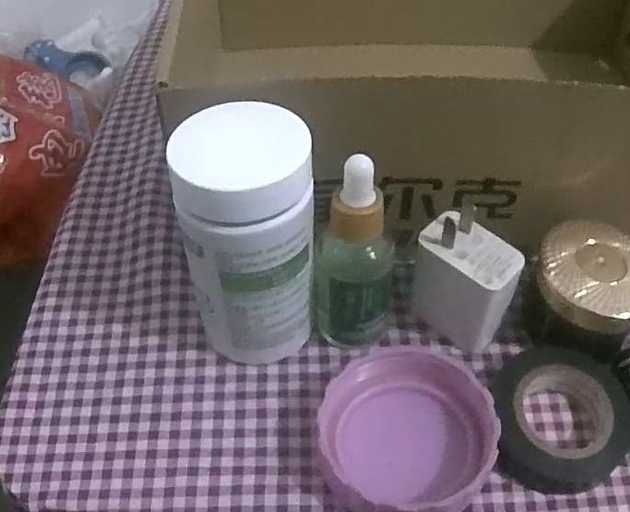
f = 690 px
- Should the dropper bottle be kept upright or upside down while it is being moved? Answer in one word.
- Upright
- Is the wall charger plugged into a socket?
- No, its metal prongs are exposed and pointing up.
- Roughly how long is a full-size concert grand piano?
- A full-size concert grand piano is about 2.7 metres (9 feet) long.
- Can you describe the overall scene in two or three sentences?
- Several small household items, including bottles, a charger, a roll of tape and a round lid, are grouped on a checked cloth. An open cardboard box stands behind them. Part of a red bag shows at the left.
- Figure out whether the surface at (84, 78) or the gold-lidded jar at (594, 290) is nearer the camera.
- The gold-lidded jar at (594, 290) is closer.
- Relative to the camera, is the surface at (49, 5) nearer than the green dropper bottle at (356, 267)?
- no
